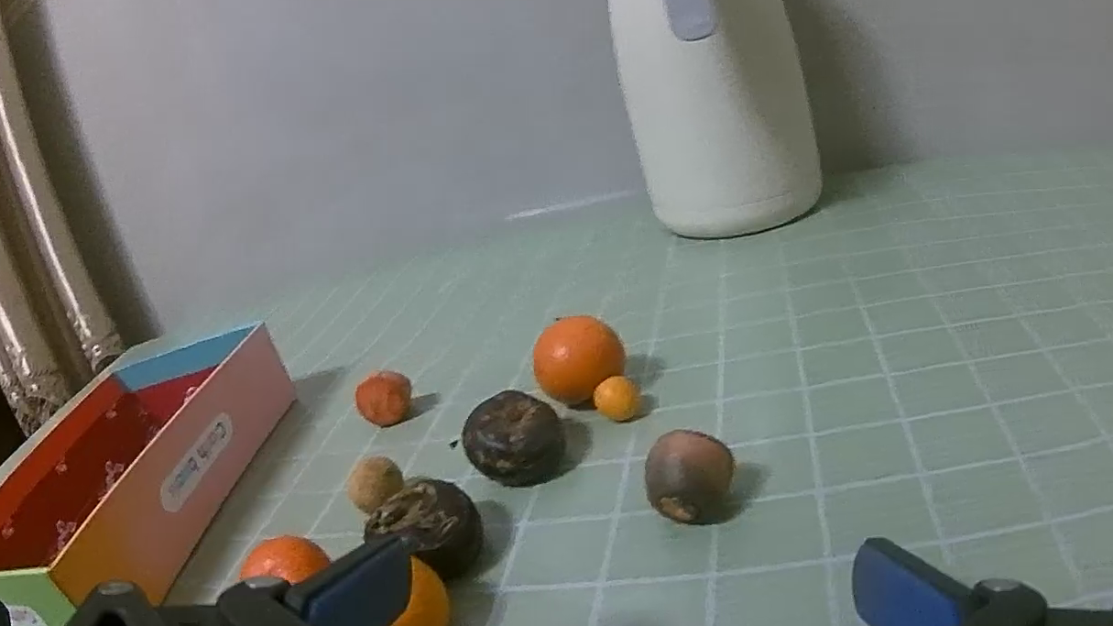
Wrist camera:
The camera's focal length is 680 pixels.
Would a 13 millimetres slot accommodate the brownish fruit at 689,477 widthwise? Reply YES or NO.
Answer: NO
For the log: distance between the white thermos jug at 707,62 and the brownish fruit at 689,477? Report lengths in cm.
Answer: 29.6 centimetres
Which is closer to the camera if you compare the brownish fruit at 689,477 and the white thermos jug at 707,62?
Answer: The brownish fruit
